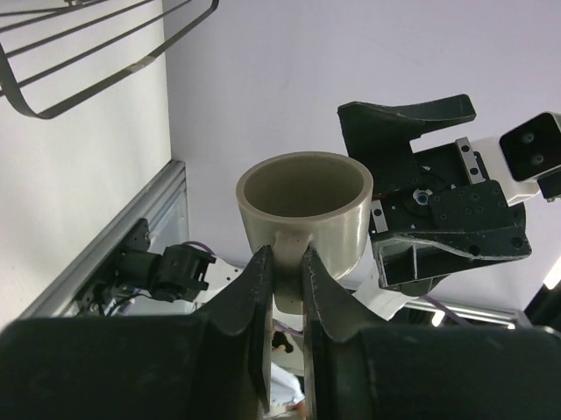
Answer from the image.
Camera-to-point x=33, y=312 range?
1: 0.050 m
2: 0.199 m
3: 0.397 m
4: 0.100 m
-> 3: 0.397 m
If you measured from the camera, how much farther would point x=188, y=123 be than point x=445, y=83?
1: 0.246 m
2: 0.113 m
-> 2: 0.113 m
Using depth, how far is point x=445, y=83 from point x=188, y=45?
1: 0.235 m
2: 0.491 m
-> 2: 0.491 m
From where this photo was taken, how far away is point x=112, y=227?
1: 0.538 m
2: 0.164 m
3: 0.297 m
4: 0.974 m
-> 1: 0.538 m
Point x=188, y=45 or point x=367, y=282: which one is nearer the camera?
1: point x=188, y=45
2: point x=367, y=282
-> 2: point x=367, y=282
